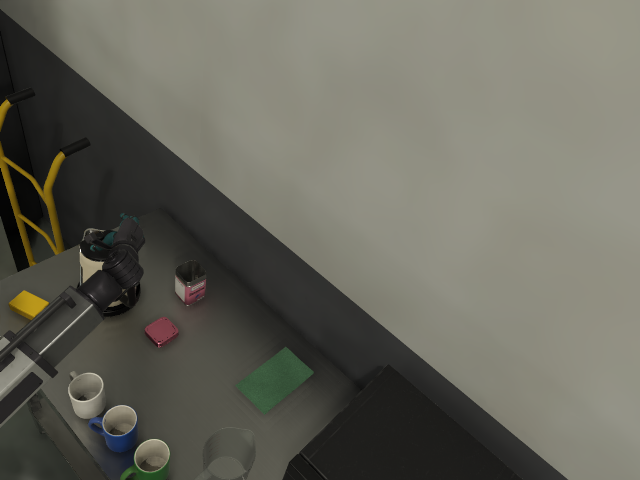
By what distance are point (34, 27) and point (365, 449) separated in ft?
6.274

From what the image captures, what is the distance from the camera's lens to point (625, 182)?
80.0cm

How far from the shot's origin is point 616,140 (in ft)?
2.570

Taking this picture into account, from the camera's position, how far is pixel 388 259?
1.222 metres

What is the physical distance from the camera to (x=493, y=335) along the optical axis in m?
1.108

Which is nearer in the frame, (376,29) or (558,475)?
(376,29)

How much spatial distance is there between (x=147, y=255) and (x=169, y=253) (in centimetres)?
7.1

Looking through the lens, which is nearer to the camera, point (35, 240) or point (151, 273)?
point (151, 273)

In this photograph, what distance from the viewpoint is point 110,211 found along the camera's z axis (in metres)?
2.240

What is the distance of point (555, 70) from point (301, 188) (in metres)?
0.677

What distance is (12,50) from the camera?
2.200m

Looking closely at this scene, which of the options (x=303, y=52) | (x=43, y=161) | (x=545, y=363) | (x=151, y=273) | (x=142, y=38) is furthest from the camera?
(x=43, y=161)

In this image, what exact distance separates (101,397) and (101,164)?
3.653 feet

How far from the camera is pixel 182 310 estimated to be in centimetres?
160.1

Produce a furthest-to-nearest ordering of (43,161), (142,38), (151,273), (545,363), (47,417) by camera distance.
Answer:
(43,161) → (47,417) → (151,273) → (142,38) → (545,363)

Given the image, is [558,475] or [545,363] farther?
[558,475]

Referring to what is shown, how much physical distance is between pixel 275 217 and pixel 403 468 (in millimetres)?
715

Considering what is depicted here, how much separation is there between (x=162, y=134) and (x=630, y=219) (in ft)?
4.410

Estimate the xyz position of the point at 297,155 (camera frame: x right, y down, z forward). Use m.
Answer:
(-0.055, -0.208, 1.279)

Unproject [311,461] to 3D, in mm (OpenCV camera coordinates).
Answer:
(-18, 460, 1079)

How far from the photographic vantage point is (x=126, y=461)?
1.262 m

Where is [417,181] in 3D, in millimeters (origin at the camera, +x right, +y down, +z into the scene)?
(200, -120, 1067)

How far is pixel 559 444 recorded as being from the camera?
111.5 cm
